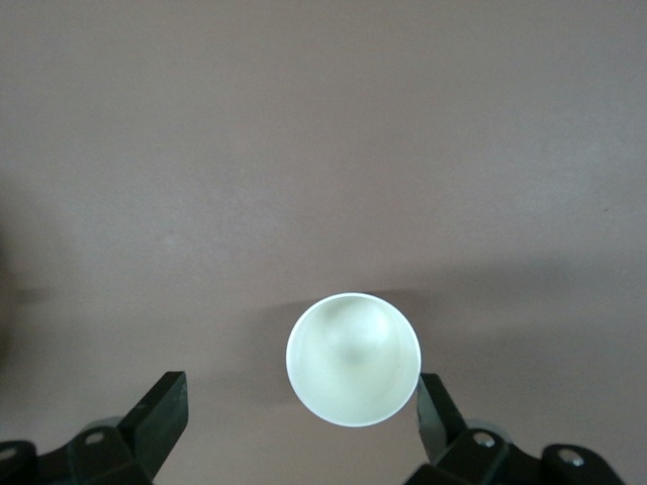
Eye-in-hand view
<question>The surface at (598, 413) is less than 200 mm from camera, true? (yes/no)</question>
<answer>no</answer>
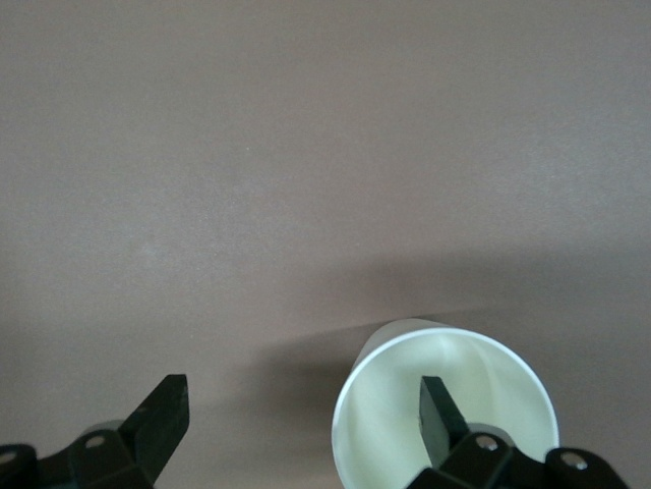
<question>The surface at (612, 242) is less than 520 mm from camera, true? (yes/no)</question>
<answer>yes</answer>
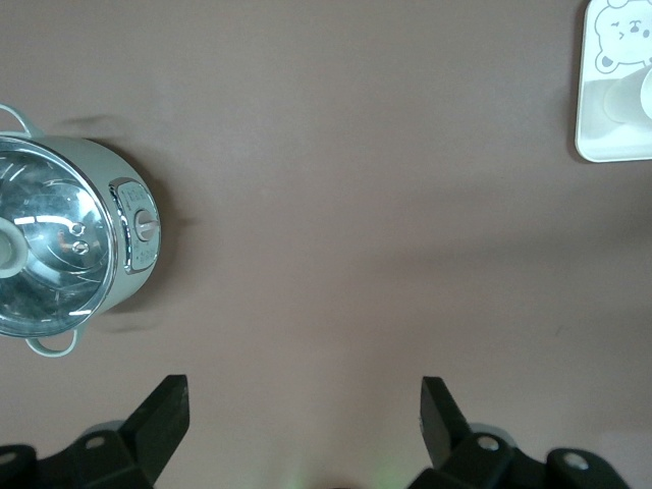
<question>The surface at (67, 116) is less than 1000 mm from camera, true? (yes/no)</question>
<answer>yes</answer>
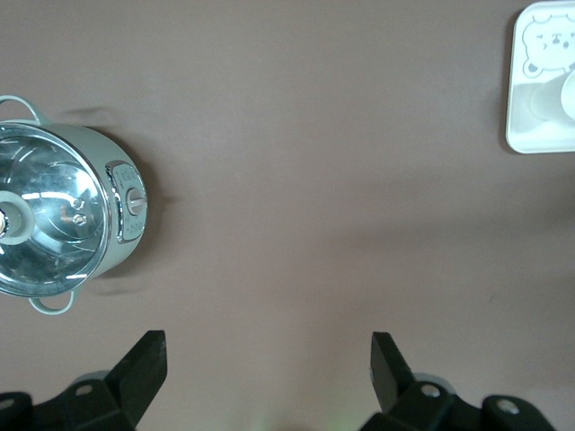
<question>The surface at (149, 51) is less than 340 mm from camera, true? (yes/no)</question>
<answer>no</answer>
